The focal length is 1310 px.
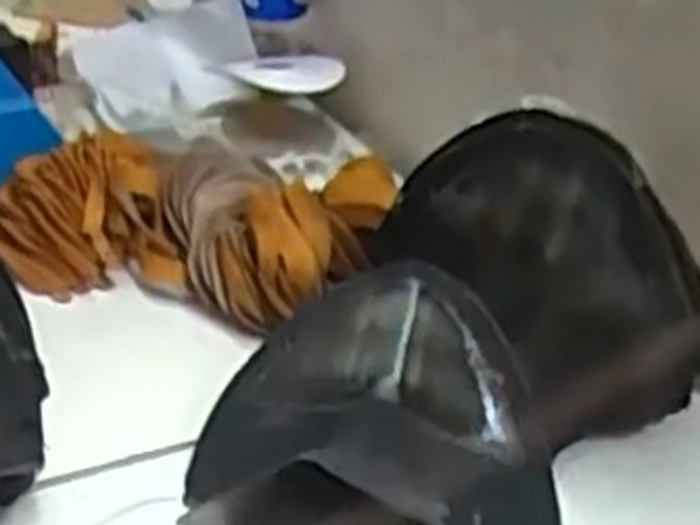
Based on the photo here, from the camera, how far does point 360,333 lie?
64.6cm

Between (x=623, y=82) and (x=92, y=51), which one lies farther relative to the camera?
(x=92, y=51)

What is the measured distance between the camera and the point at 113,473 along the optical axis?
644 mm

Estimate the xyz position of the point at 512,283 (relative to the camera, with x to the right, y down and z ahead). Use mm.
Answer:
(76, 10, 655)

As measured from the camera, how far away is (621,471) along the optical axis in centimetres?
67.5

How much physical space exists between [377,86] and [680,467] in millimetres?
384

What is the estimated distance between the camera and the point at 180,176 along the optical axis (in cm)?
82.5

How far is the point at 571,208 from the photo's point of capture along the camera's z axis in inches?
25.07

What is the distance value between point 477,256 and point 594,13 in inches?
6.97

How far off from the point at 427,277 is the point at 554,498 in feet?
0.392

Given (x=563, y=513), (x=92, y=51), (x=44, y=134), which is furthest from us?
(x=92, y=51)

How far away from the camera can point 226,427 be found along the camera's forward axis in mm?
655

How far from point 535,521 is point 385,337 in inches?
4.31

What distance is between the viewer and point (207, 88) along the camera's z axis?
3.122 ft

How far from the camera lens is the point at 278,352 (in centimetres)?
66.3

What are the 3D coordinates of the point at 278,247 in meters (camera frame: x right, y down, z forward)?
(-0.040, -0.008, 0.735)

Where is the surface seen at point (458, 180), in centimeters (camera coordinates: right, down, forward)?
(5.2, -4.1, 67.8)

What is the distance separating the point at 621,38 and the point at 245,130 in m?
0.325

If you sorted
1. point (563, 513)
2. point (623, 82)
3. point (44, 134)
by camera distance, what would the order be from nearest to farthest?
1. point (563, 513)
2. point (623, 82)
3. point (44, 134)

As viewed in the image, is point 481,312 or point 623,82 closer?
point 481,312

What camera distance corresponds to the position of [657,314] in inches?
24.87

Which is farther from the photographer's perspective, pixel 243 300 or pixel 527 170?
pixel 243 300

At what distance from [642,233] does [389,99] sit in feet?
1.160
